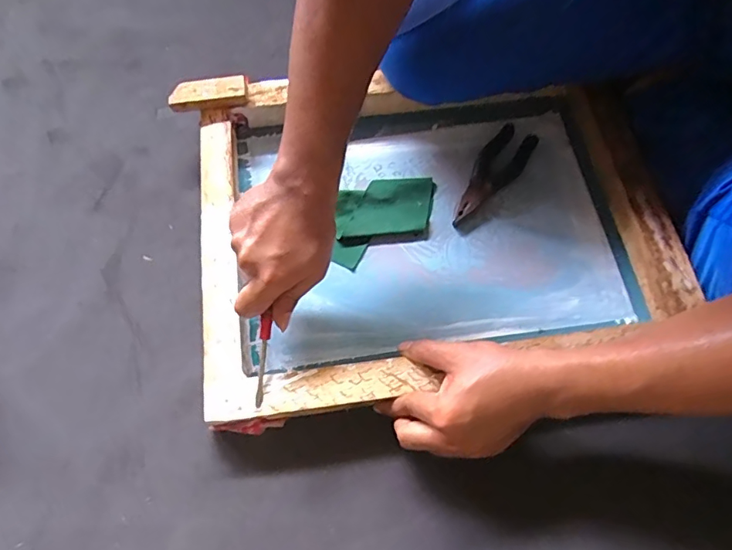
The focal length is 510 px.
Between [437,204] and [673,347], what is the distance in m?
0.27

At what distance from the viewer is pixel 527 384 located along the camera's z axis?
1.334 ft

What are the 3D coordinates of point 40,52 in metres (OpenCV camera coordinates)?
(-0.404, -0.276, 0.632)

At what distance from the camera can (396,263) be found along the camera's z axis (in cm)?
54.2

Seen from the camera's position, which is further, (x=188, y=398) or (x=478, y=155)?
(x=478, y=155)

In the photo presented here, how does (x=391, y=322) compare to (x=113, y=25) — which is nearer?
(x=391, y=322)

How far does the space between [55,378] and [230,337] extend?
17.9cm

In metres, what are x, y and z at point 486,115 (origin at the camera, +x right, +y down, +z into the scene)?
(0.142, -0.187, 0.596)

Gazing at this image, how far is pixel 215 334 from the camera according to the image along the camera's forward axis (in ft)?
1.55

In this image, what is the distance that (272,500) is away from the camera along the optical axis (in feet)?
1.48

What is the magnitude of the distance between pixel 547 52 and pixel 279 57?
1.102 ft

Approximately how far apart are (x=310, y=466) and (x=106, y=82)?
0.51 metres

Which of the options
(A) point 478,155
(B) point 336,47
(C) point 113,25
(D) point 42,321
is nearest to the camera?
(B) point 336,47

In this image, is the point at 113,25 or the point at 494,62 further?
the point at 113,25

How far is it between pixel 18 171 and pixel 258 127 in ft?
0.89

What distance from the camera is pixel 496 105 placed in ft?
1.96

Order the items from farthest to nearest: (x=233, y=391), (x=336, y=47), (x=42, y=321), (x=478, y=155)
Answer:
(x=478, y=155) → (x=42, y=321) → (x=233, y=391) → (x=336, y=47)

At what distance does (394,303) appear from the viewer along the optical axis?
52.7 centimetres

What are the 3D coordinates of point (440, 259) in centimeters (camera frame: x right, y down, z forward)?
(8.0, -1.7, 54.4)

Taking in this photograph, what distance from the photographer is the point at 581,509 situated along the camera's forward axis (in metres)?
0.45

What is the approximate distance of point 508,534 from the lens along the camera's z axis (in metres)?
0.44

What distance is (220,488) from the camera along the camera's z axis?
45.7 cm

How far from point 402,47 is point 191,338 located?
1.145 feet
